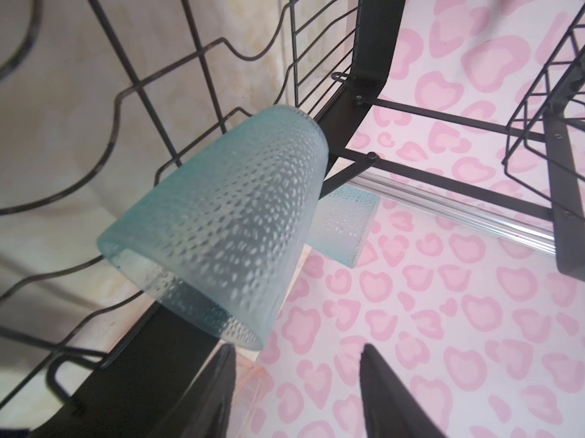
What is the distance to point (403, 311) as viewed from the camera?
20.25 inches

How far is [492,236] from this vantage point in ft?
1.796

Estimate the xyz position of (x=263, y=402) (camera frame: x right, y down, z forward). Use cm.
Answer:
(-5.6, 33.7, 48.2)

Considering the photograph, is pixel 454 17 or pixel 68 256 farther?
pixel 454 17

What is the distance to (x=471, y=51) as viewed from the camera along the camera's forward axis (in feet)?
1.112

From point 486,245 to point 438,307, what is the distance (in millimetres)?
177

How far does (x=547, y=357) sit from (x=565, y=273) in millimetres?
482

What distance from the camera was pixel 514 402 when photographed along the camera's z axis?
0.425 metres

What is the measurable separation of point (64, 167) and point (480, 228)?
2.256ft

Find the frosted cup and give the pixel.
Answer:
[220, 227]

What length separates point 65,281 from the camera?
0.125m

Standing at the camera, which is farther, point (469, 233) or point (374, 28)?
point (469, 233)

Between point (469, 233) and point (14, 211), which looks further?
point (469, 233)

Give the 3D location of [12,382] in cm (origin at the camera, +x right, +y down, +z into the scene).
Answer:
(-13.6, 7.5, 12.1)

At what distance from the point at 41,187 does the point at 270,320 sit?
10.9 cm

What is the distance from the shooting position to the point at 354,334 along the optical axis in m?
0.511

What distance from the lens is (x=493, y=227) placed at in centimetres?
53.2

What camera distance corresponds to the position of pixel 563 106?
0.227 meters
